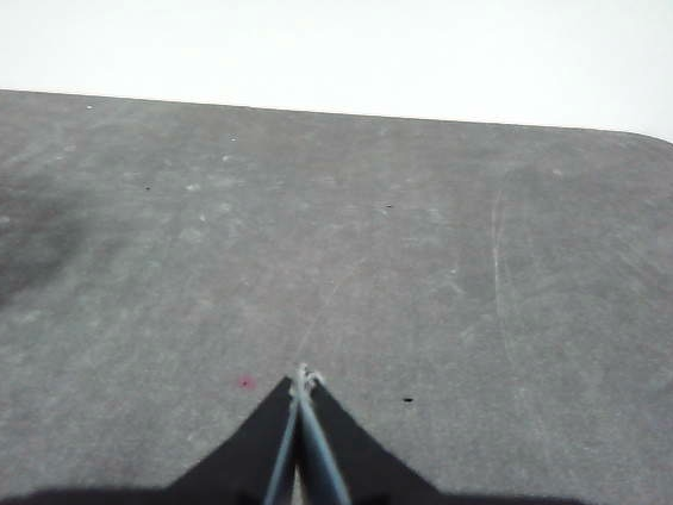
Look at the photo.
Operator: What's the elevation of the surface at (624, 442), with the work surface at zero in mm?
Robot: 0 mm.
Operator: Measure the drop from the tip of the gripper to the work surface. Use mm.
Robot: 117 mm.
